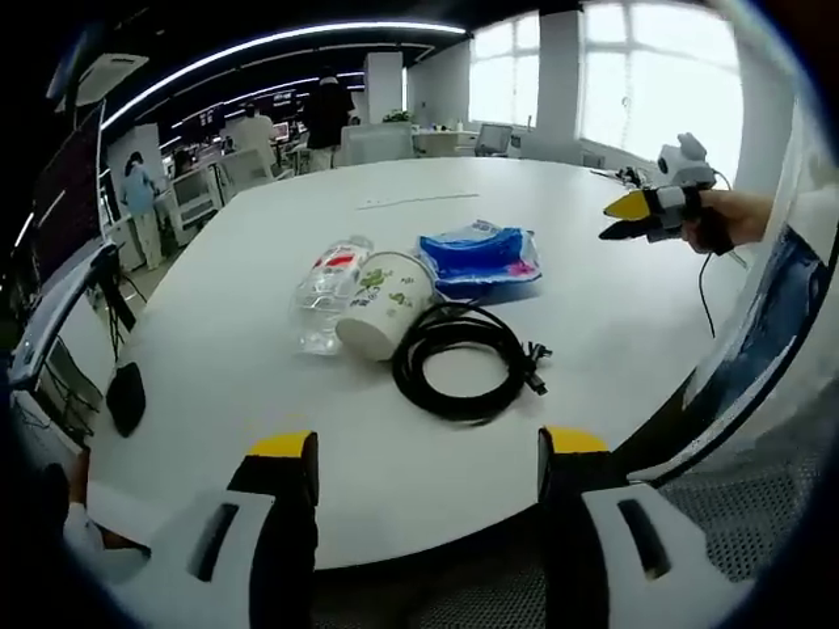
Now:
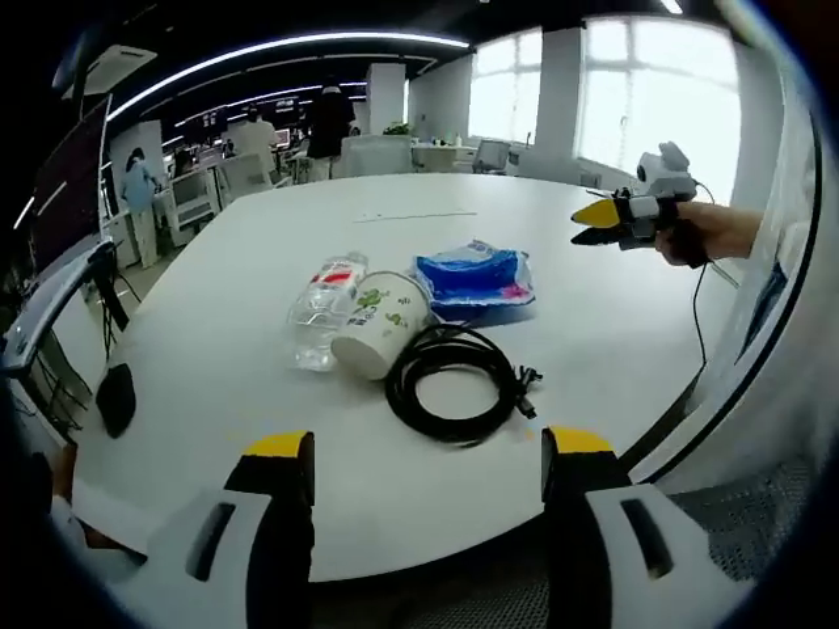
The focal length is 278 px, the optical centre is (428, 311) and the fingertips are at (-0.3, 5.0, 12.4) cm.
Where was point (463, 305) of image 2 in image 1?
[468, 283]
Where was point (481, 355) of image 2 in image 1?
[489, 333]
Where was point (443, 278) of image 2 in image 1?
[447, 257]
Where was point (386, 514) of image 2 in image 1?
[392, 498]
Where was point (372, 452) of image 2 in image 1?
[380, 435]
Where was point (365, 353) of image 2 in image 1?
[370, 334]
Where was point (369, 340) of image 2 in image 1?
[373, 320]
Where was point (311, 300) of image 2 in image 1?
[315, 285]
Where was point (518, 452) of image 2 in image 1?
[528, 428]
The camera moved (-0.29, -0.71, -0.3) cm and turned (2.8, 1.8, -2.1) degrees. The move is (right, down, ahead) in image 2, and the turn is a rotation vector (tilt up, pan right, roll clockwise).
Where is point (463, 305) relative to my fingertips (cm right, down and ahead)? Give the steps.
In image 1: (468, 283)
Lens distortion: small
With the camera's turn undone = (468, 283) rotated by (-2.8, -1.8, 2.1) degrees = (460, 298)
Disparity in y = 298 - 305 = -7 px, too small to triangulate
Depth by eye ~ 28.9 cm
Right of the camera = (x - centre x) * depth / focal length = (463 - 428) * 28.9 / 278 = 3.6 cm
Down from the camera = (y - centre y) * depth / focal length = (305 - 311) * 28.9 / 278 = -0.6 cm
Offset = (right, down, depth) - fingertips = (3.6, -0.6, 28.9) - (-0.3, 5.0, 12.4) = (3.9, -5.6, 16.5) cm
Would the fingertips close on that exact spot? no
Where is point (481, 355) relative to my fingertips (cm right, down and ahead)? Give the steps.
In image 1: (489, 333)
Lens distortion: small
With the camera's turn undone = (489, 333) rotated by (-2.8, -1.8, 2.1) degrees = (479, 349)
Disparity in y = 349 - 355 = -6 px, too small to triangulate
Depth by eye ~ 25.1 cm
Right of the camera ~ 4.9 cm
Down from the camera ~ 4.1 cm
Offset = (right, down, depth) - fingertips = (4.9, 4.1, 25.1) - (-0.3, 5.0, 12.4) = (5.2, -0.9, 12.7) cm
Would the fingertips close on that exact spot? no
